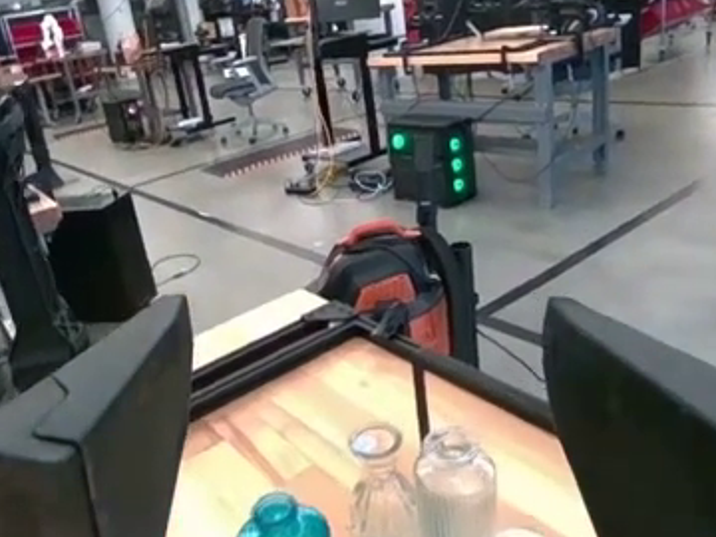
| camera proximity the spot at pixel (464,10) vs the spot at pixel (335,452) | the spot at pixel (335,452) |
| est. distance the spot at pixel (247,168) to the spot at pixel (691,456) | 5.38 m |
| the spot at pixel (675,80) distance from lens | 5.72 m |
| the spot at pixel (247,168) z distance from camera | 5.29 m |
| lens-to-spot at pixel (669,148) distance | 4.53 m |
| estimated depth of the spot at pixel (597,82) | 3.88 m |
| the spot at pixel (691,456) distance from viewpoint | 0.07 m |
